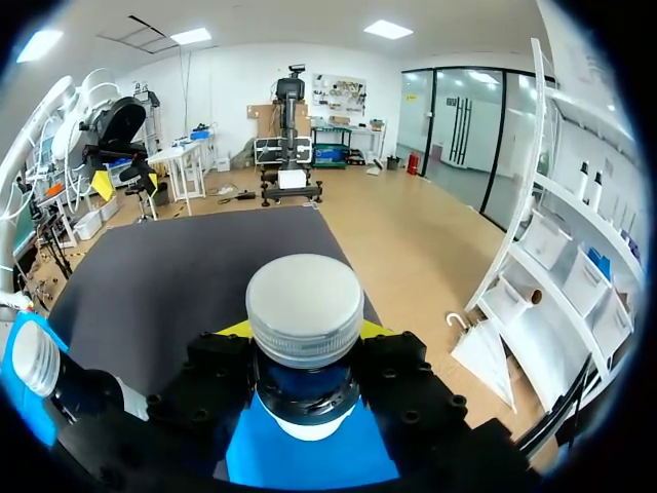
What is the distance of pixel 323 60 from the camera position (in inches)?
118.60

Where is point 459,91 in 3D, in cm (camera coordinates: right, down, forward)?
(233.4, -243.8, 234.2)

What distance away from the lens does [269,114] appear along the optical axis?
3.23 metres

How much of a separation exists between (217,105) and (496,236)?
186.89 inches

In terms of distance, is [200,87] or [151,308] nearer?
[151,308]

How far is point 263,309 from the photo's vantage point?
2.67 inches

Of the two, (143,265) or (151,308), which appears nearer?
(151,308)

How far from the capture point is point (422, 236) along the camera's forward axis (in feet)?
6.43

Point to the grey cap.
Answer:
[305, 309]

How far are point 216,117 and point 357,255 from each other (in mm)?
3430

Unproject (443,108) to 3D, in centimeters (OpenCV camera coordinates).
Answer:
(222.5, -231.7, 279.6)

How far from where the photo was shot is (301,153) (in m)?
3.23

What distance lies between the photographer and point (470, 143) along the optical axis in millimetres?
2516

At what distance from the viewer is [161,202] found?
2177 mm

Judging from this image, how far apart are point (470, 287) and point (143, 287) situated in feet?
6.27

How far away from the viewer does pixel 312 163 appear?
11.754 ft

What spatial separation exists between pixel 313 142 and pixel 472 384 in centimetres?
383.4

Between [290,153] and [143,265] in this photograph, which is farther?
[290,153]
